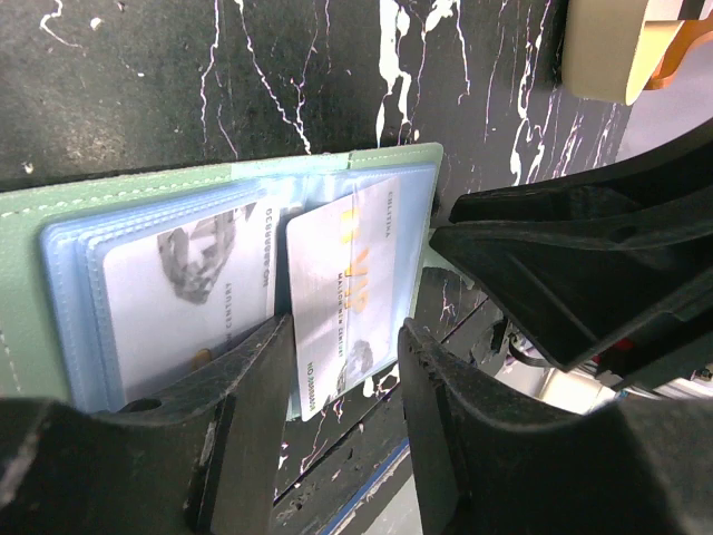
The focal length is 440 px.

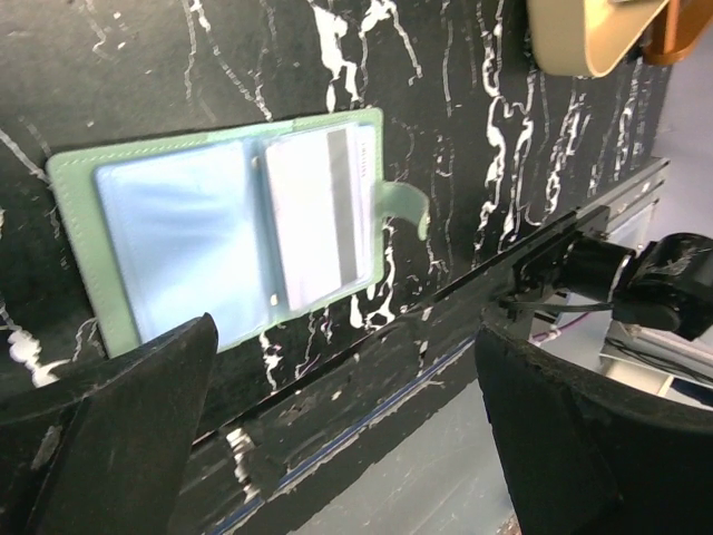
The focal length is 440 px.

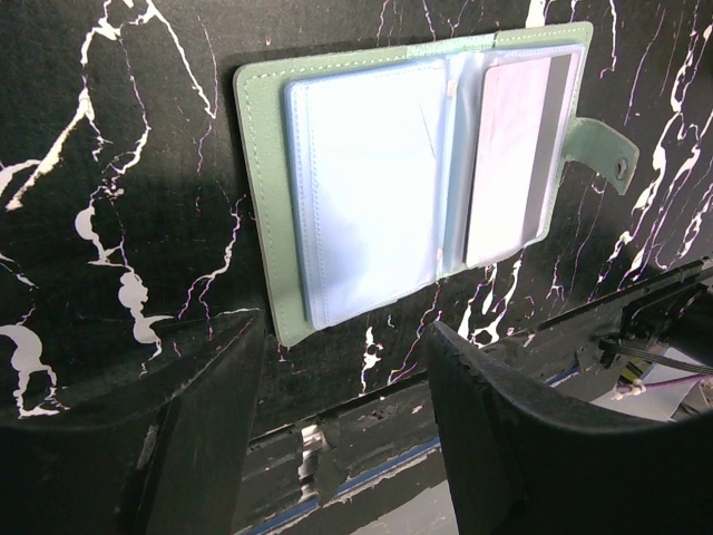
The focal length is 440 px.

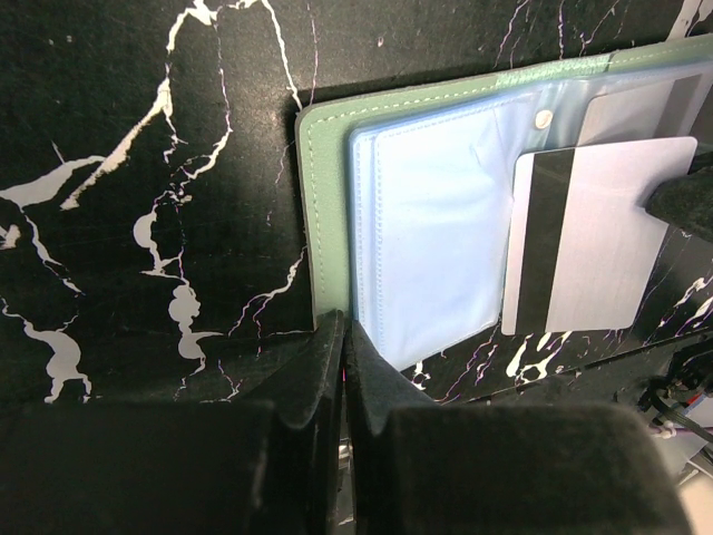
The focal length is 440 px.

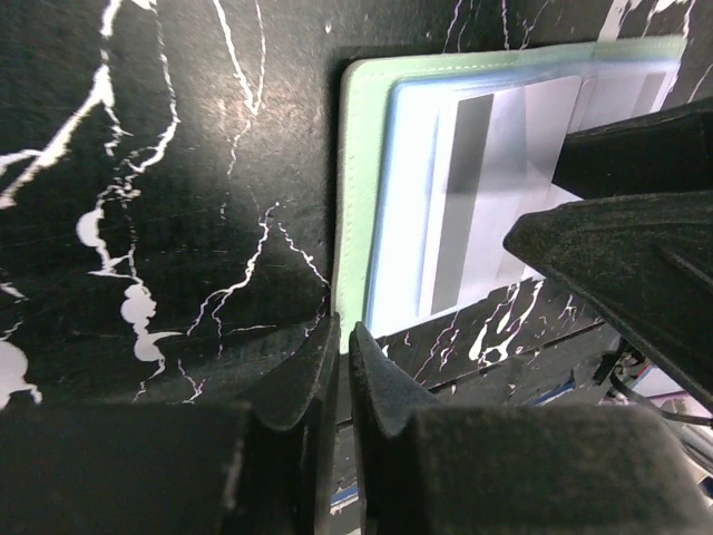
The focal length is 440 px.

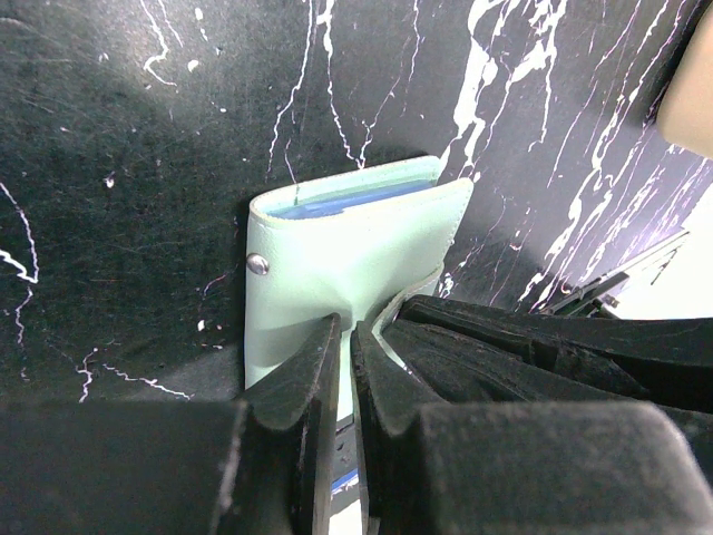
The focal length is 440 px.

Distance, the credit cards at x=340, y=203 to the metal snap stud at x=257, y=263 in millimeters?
29

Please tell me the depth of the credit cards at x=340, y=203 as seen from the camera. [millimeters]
124

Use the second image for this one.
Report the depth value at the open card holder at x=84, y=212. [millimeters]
156

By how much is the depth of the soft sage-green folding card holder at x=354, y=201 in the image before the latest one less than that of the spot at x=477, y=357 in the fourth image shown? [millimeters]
76

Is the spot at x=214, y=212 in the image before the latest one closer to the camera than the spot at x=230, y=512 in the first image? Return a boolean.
false

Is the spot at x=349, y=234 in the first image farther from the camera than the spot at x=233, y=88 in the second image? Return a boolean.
false

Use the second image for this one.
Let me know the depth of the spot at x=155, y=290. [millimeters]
182

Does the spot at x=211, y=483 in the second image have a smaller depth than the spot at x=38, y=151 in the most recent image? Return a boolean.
false

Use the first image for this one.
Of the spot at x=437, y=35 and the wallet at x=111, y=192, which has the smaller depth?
wallet at x=111, y=192

